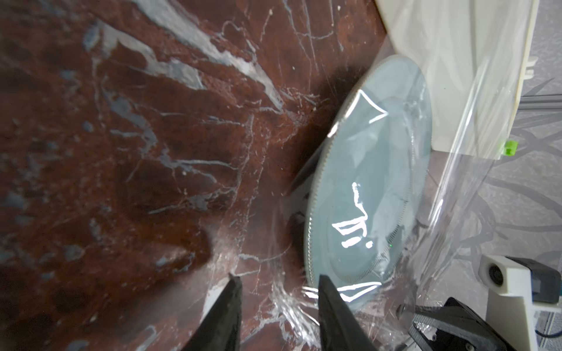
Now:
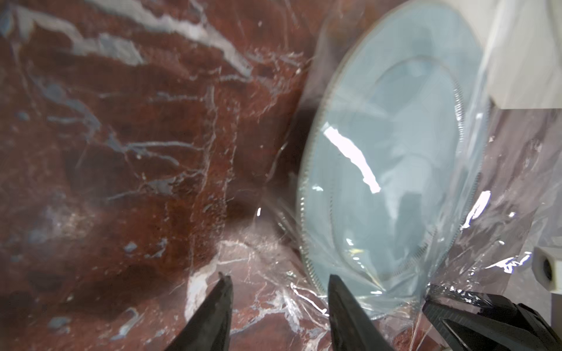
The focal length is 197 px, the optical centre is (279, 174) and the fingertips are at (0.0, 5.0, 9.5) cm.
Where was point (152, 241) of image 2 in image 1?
[182, 255]
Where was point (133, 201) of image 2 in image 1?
[172, 216]
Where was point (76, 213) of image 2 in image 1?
[117, 227]
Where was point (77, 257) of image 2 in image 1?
[110, 273]
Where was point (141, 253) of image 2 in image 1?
[170, 268]
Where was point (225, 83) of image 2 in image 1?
[263, 113]
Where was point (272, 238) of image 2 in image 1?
[279, 252]
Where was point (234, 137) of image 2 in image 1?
[262, 159]
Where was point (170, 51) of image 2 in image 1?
[225, 81]
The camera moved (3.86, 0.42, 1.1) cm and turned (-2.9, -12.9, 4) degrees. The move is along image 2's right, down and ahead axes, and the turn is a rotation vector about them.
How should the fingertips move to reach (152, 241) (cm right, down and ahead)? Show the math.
Match in image 1: (182, 255)
Lens distortion: small
Corrected for the turn = (182, 255) rotated by (2.9, 12.9, -4) degrees = (238, 242)
Shift in x = 238 - 152 = 86 px
Pixels from centre = 238 - 279 = -41 px
Depth = (focal length * move right - pixels from centre * move ahead) / shift = (197 * 3.86 - (-41) * 1.1) / 86 = (760.42 - (-45.1)) / 86 = 805.52 / 86 = 9.4 cm
Right of the camera: about -6.1 cm
Down from the camera: about 3.0 cm
From the fingertips = (right, down, depth) - fingertips = (-6.1, 3.0, 9.4) - (0.0, 5.0, 9.5) = (-6.1, -2.0, -0.1) cm
Would the fingertips close on that exact spot? no
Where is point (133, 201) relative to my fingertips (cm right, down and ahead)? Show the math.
Match in image 1: (172, 216)
Lens distortion: small
Corrected for the turn = (172, 216) rotated by (2.9, 12.9, -4) degrees = (227, 208)
Shift in x = 227 - 133 = 94 px
Pixels from centre = 227 - 279 = -52 px
Depth = (focal length * move right - pixels from centre * move ahead) / shift = (197 * 3.86 - (-52) * 1.1) / 94 = (760.42 - (-57.2)) / 94 = 817.62 / 94 = 8.7 cm
Right of the camera = (x - centre x) * depth / focal length = (133 - 279) * 8.7 / 197 = -6.4 cm
Down from the camera = (y - centre y) * depth / focal length = (201 - 174) * 8.7 / 197 = 1.2 cm
From the fingertips = (right, down, depth) - fingertips = (-6.4, 1.2, 8.7) - (0.0, 5.0, 9.5) = (-6.4, -3.8, -0.8) cm
Would the fingertips close on that exact spot? no
